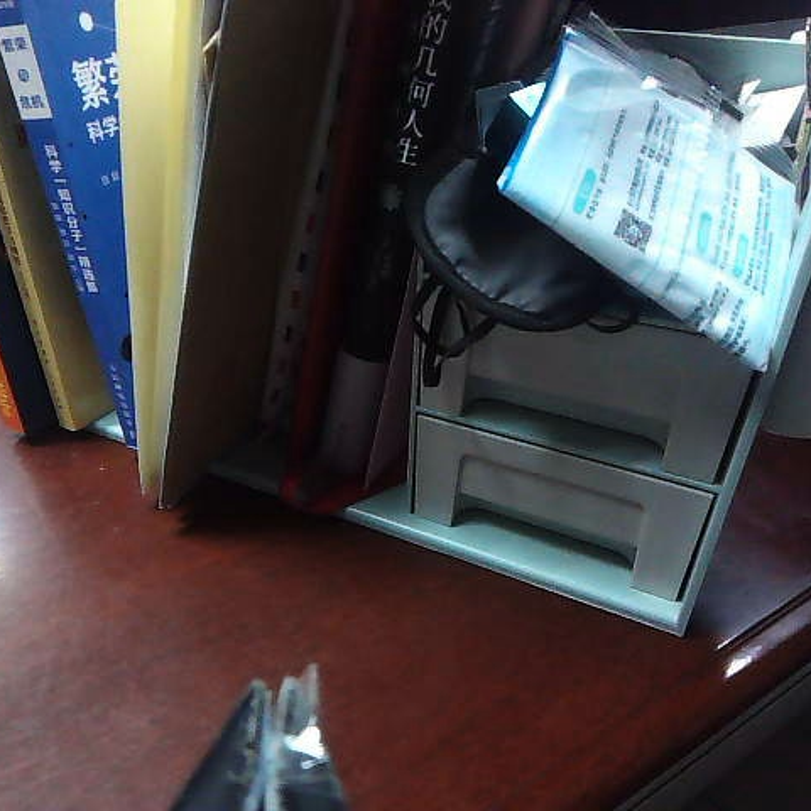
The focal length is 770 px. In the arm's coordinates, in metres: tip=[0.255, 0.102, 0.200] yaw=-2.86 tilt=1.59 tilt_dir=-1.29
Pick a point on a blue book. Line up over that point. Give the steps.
Blue book: pixel (75, 186)
Where the gripper would land: below the picture
Error right in the picture: about -0.111 m
Error up in the picture: about 0.268 m
Picture right, in the arm's axes = (cos(yaw), sin(yaw)) = (cos(-2.86), sin(-2.86)) = (-0.961, -0.278)
Picture up, in the arm's axes = (-sin(yaw), cos(yaw)) = (0.278, -0.961)
Move = error right * picture right + error up * picture up = -0.111 * (-0.961, -0.278) + 0.268 * (0.278, -0.961) = (0.181, -0.227) m
Target = tip + move = (0.255, 0.102) + (0.181, -0.227) = (0.436, -0.125) m
Distance to move = sqrt(0.181^2 + (-0.227)^2) = 0.290 m
Lined up already (within 0.02 m)? 0.290 >= 0.02, so no
